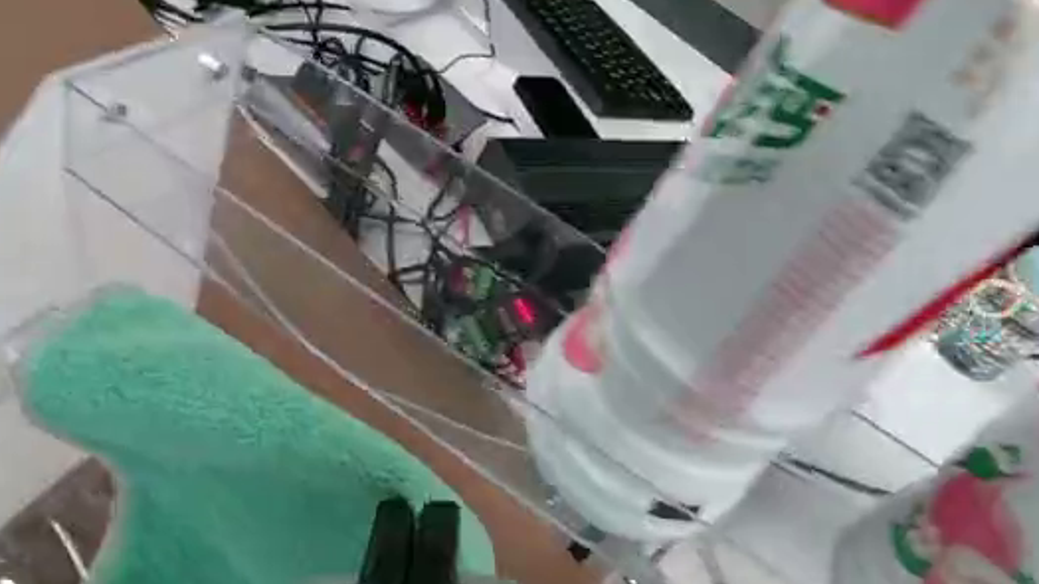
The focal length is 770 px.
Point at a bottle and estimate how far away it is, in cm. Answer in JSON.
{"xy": [901, 133], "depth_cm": 12.5}
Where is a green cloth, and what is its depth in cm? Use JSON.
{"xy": [250, 482], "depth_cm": 15.9}
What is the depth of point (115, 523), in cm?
16.3
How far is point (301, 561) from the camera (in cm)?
15.8
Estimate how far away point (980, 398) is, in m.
0.67
